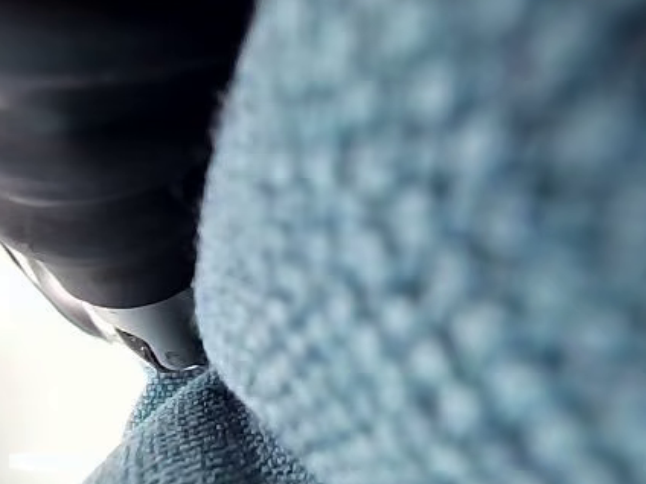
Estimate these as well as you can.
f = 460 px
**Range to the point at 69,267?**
3.0 inches

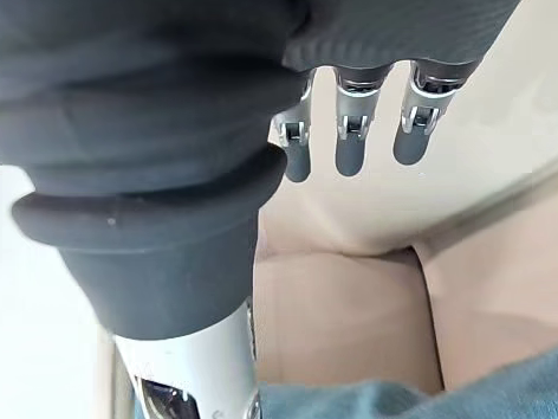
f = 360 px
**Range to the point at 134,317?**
2.4 inches

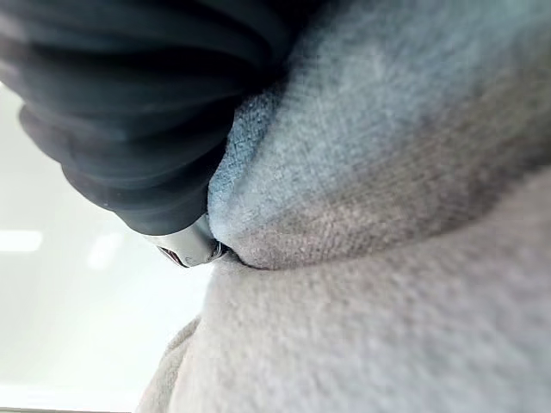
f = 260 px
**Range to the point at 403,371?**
1.5 inches

